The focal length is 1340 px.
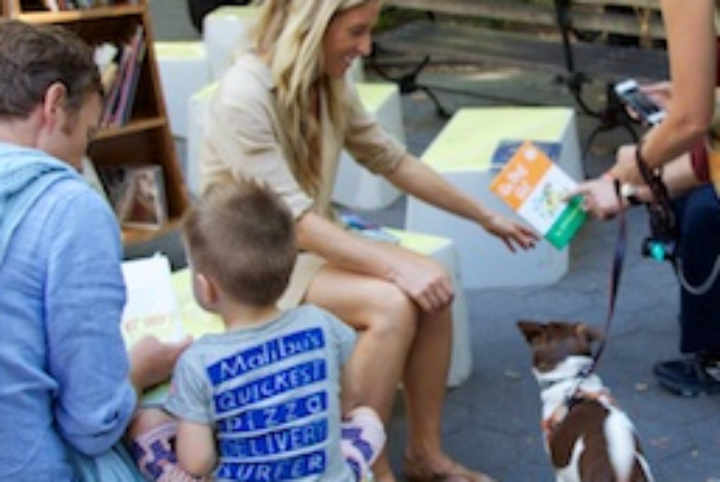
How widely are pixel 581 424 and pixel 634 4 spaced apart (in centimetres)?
378

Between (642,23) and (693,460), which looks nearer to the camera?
(693,460)

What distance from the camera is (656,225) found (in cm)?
376

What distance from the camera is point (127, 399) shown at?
2.51 m

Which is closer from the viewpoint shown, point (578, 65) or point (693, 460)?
point (693, 460)

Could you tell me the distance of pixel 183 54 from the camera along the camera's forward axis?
306 inches

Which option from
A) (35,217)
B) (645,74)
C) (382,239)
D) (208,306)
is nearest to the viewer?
(35,217)

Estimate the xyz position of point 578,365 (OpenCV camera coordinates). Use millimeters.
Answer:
(566, 325, 3448)

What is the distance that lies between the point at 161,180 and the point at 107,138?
0.28 metres

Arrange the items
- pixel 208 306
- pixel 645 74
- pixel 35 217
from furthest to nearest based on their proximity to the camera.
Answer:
pixel 645 74 → pixel 208 306 → pixel 35 217

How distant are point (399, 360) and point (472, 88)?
215 inches

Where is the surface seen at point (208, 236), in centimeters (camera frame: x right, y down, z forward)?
(-30, -1, 273)

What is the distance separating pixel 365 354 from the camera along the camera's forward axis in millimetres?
3502

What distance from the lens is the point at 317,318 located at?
2.79 metres

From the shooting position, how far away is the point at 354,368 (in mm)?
3496

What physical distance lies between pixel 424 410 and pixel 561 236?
613 millimetres

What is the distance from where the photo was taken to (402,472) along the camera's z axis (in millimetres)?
3939

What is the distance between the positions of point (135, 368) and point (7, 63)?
70 centimetres

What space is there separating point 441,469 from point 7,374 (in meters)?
1.71

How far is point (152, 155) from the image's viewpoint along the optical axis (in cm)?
599

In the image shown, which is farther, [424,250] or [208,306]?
[424,250]

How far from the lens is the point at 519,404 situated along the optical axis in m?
4.36

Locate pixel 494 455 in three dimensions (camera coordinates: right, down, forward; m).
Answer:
(0.41, 0.65, 4.06)
